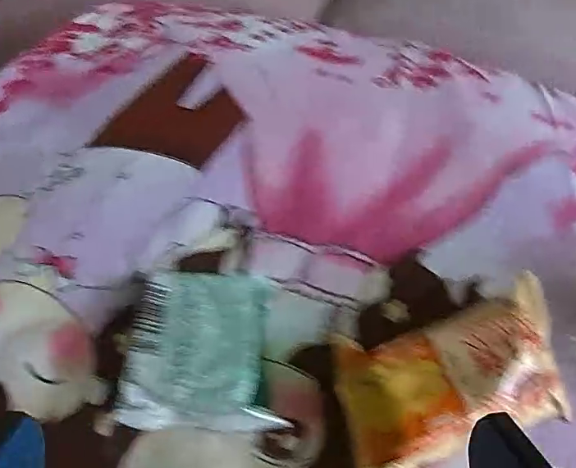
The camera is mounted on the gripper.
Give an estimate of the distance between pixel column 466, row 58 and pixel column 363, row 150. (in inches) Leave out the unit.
6.2
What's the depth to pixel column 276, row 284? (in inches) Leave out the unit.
9.3
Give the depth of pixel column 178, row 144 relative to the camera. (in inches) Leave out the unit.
11.1
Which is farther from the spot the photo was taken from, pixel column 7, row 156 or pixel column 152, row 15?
pixel column 152, row 15
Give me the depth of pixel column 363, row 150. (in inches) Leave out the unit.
11.3
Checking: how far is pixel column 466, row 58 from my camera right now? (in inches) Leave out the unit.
14.5
